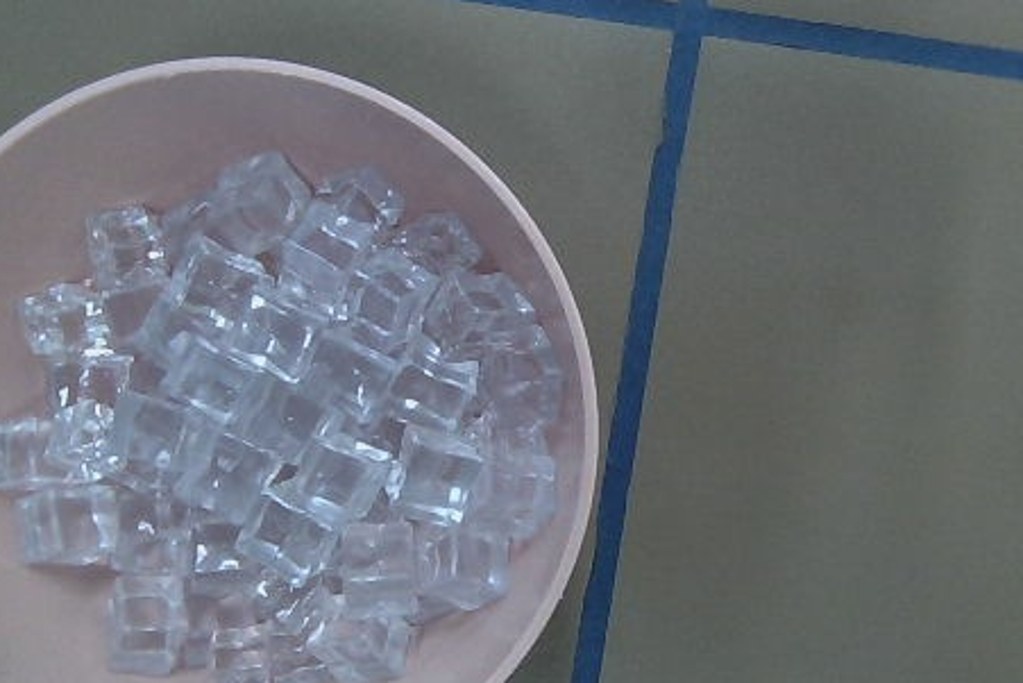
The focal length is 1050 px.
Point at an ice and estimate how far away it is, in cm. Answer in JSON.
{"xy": [66, 525], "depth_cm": 32.9}
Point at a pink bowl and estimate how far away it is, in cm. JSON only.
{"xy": [17, 634], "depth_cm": 31.2}
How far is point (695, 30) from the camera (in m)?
0.37
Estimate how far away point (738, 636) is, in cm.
37.4
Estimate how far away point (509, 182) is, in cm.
37.5
